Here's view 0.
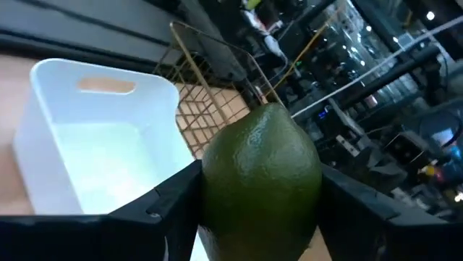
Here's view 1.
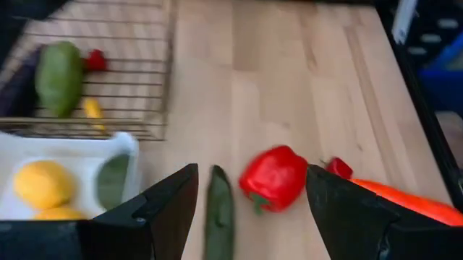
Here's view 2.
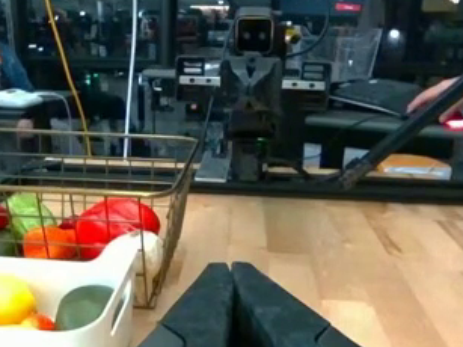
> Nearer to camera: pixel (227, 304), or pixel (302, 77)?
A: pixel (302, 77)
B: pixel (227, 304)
B
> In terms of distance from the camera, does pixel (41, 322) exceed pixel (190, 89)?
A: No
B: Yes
A
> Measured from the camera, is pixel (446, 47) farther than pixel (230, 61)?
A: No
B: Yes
B
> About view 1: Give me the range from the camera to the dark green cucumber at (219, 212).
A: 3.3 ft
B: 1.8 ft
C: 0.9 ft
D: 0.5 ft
C
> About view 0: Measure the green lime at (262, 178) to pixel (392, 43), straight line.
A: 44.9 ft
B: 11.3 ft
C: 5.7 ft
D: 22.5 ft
B
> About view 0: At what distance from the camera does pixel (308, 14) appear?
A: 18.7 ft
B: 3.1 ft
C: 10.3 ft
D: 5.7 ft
C
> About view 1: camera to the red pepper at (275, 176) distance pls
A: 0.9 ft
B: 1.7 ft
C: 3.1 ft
A
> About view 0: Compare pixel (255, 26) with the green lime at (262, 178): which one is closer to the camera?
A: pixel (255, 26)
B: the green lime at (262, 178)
B
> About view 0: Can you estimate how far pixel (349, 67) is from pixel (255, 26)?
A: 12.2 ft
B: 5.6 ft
B
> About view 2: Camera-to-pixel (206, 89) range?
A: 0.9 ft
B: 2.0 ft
B
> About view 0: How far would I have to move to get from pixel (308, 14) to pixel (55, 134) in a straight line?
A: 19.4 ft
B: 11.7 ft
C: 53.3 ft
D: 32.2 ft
B
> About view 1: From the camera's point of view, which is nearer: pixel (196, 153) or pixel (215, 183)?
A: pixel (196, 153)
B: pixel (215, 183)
B
